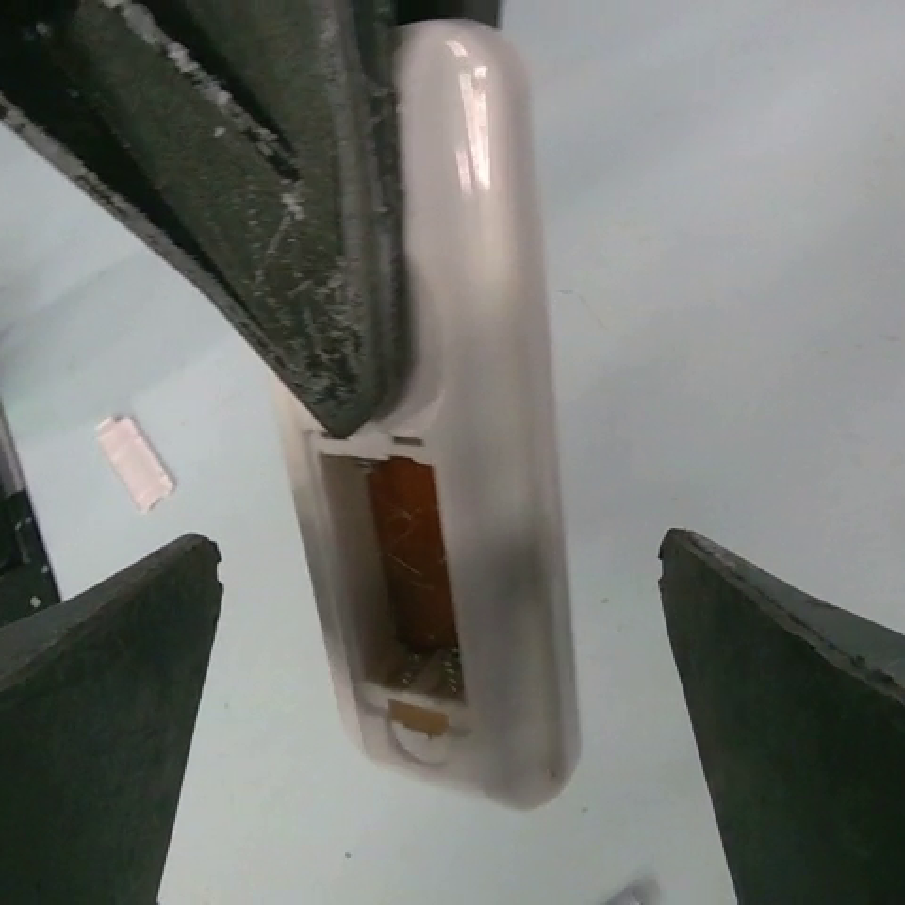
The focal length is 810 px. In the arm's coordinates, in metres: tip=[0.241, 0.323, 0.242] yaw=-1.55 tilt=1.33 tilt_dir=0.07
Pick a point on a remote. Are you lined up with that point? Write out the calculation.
Remote: pixel (474, 379)
Spot straight below the gripper: (437, 549)
Offset right in the image ≈ 0.014 m
Offset up in the image ≈ 0.009 m
Image right, in the arm's axes = (cos(yaw), sin(yaw)) = (cos(-1.55), sin(-1.55)) = (0.021, -1.000)
Image up, in the arm's axes = (-sin(yaw), cos(yaw)) = (1.000, 0.021)
Move = offset right * image right + offset up * image up = 0.014 * (0.021, -1.000) + 0.009 * (1.000, 0.021) = (0.009, -0.014) m
New position = tip + move = (0.241, 0.323) + (0.009, -0.014) = (0.250, 0.309) m
Distance to move = sqrt(0.009^2 + (-0.014)^2) = 0.017 m
Lined up (within 0.02 m)? 0.017 < 0.02, so yes
